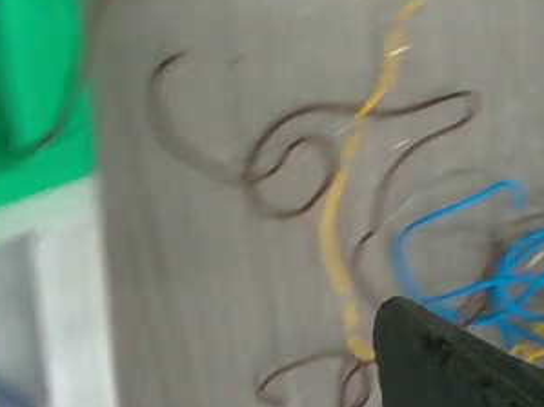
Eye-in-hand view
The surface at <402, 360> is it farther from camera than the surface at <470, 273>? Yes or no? No
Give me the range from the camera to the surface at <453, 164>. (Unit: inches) 12.1
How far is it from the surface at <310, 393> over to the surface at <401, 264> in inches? 2.7
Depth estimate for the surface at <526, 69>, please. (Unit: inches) 11.7
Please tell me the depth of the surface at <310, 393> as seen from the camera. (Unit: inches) 13.2
